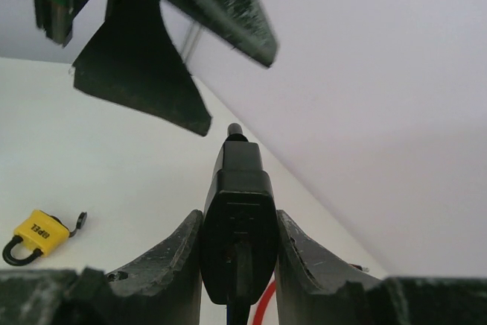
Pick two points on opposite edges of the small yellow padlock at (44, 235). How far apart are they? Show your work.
Physical span ≈ 4.6 cm
Edges: (30, 216), (54, 248)
Span in the image = sqrt((54 - 30)^2 + (248 - 216)^2) = 40 px
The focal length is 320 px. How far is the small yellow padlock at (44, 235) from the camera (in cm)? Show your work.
Distance = focal length * physical span / span in the image = 320 * 4.6 / 40 = 36.8 cm
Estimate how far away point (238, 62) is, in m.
0.867
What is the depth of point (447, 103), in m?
0.601
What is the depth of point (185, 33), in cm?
92.6
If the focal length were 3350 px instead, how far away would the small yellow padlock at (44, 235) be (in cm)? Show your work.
Distance = focal length * physical span / span in the image = 3350 * 4.6 / 40 = 385.2 cm
